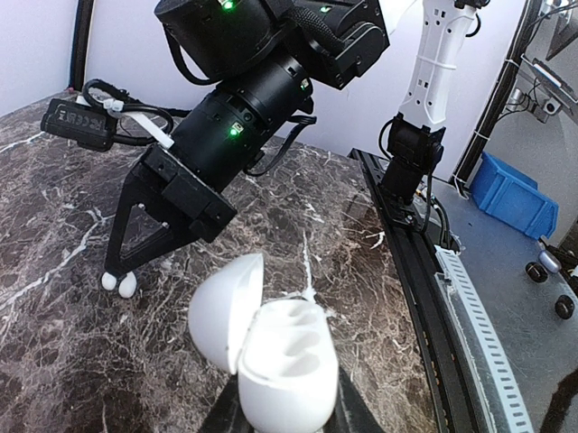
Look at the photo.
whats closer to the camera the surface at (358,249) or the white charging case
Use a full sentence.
In this photo, of the surface at (358,249) and the white charging case, the one closer to the camera is the white charging case.

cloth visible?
no

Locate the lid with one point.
(221,311)

